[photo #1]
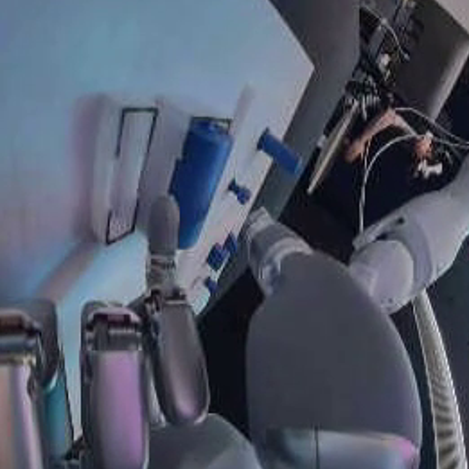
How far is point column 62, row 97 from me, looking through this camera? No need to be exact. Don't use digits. sixty-five millimetres
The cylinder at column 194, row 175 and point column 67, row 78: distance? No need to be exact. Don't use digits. sixty-nine millimetres
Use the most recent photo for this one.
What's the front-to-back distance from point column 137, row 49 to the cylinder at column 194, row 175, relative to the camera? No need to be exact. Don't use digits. thirty-eight millimetres
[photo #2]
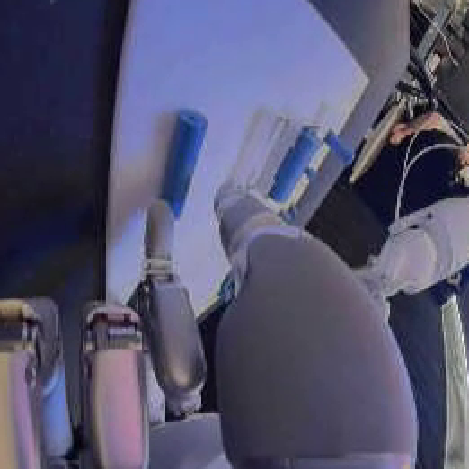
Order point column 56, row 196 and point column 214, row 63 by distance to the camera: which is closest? point column 56, row 196
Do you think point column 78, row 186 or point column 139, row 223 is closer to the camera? point column 78, row 186
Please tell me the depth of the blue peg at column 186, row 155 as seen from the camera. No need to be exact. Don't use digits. one hundred thirteen millimetres
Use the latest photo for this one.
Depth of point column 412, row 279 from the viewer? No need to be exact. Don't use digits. three hundred sixty-five millimetres
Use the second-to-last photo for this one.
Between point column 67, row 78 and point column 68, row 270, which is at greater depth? point column 68, row 270
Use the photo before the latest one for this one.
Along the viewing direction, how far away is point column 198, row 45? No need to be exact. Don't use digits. one hundred nine millimetres
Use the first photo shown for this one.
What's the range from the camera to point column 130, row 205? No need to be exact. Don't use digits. one hundred fourteen millimetres
